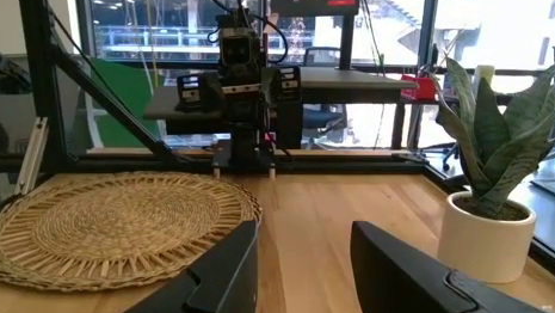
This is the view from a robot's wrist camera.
Can you tell how far the spot at [16, 77] is from the camera (centimetres)? Return JSON.
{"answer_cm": 72.3}
what's the real distance the spot at [16, 77] to the spot at [474, 262]
I need it in centimetres. Return JSON.
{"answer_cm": 81.5}
Estimate the distance from the camera to the spot at [450, 128]. I need it in centimetres. Return JSON.
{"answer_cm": 43.5}
From the camera's point of view, is the spot at [86, 128] or the spot at [402, 48] farther away? Return JSON.
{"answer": "spot at [402, 48]"}
